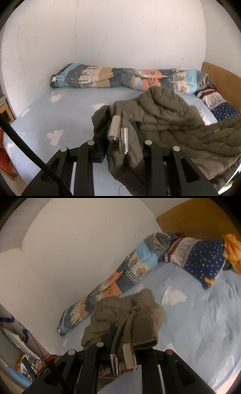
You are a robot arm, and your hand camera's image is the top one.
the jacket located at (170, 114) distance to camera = 35.2 cm.
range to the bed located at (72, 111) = 48.8 cm.
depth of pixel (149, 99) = 42.9 cm.
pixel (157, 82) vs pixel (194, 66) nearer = Pixel (157, 82).
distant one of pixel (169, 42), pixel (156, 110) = Pixel (169, 42).
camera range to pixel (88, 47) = 106.7 cm.
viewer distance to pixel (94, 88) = 78.8 cm.
